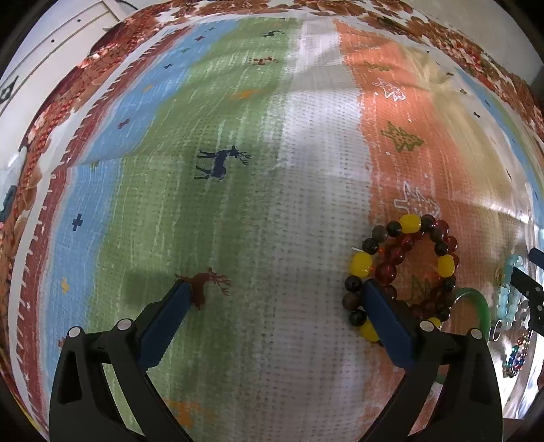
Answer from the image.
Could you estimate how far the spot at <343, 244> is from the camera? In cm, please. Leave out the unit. 11.4
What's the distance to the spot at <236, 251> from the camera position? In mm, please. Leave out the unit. 112
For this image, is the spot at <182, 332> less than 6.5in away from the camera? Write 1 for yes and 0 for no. 1
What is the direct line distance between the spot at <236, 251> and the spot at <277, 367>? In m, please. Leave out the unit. 0.067
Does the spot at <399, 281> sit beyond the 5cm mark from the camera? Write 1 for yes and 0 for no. 1
